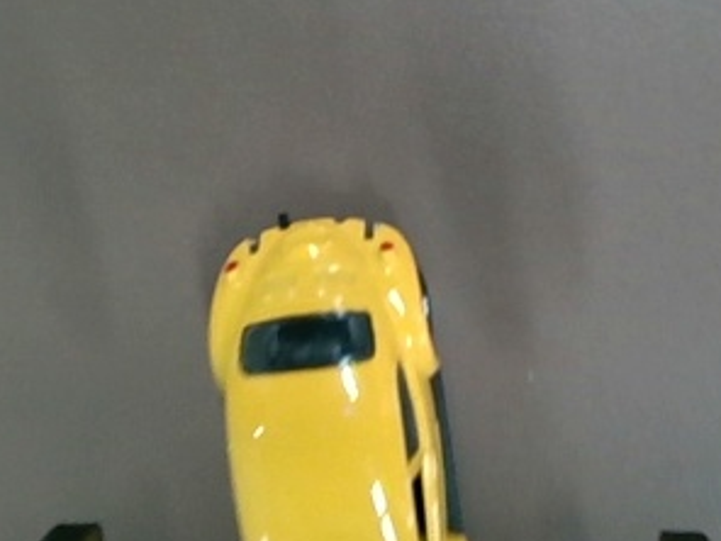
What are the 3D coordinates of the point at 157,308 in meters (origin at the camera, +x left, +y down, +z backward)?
(0.044, 0.008, -0.212)

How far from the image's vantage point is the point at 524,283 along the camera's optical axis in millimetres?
203

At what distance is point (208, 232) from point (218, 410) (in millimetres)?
40

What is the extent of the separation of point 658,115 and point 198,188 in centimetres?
10.0

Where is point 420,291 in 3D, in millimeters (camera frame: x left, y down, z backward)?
(-13, 4, -202)

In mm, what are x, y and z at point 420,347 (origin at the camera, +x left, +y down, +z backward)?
(-13, 16, -199)

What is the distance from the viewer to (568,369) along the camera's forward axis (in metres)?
0.20

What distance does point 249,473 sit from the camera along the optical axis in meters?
0.19

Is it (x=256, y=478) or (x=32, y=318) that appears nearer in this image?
(x=256, y=478)

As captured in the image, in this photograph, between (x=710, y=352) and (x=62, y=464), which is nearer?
(x=710, y=352)

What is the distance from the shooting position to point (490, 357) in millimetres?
206

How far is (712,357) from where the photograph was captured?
0.658 ft

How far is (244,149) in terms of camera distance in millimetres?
204

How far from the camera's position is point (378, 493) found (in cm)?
18.9

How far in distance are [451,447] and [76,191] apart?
0.10 metres

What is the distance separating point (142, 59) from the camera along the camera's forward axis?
20.4 cm

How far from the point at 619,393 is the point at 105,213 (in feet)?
0.39

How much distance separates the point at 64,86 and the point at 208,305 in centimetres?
5.6

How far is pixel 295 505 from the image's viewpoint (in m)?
0.19

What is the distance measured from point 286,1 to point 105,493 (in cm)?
11.6
